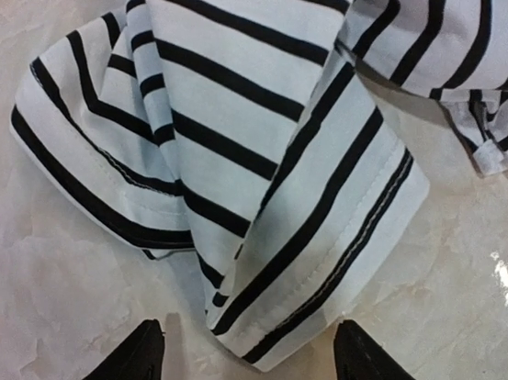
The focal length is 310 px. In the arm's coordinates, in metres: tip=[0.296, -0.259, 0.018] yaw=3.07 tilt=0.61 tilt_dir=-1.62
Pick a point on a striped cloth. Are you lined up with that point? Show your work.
Striped cloth: at (204, 117)
Where the gripper would land if lowered straight down: (248, 330)
Error right in the image ≈ -0.012 m
Error up in the image ≈ 0.068 m
Image right, in the arm's axes = (cos(yaw), sin(yaw)) = (cos(3.07), sin(3.07)) = (-0.997, 0.072)
Image up, in the arm's axes = (-sin(yaw), cos(yaw)) = (-0.072, -0.997)
Move = error right * image right + error up * image up = -0.012 * (-0.997, 0.072) + 0.068 * (-0.072, -0.997) = (0.007, -0.069) m
Target = tip + move = (0.296, -0.259) + (0.007, -0.069) = (0.303, -0.328) m
Distance to move = sqrt(0.007^2 + (-0.069)^2) = 0.069 m
Lined up (within 0.02 m)? 0.069 >= 0.02, so no
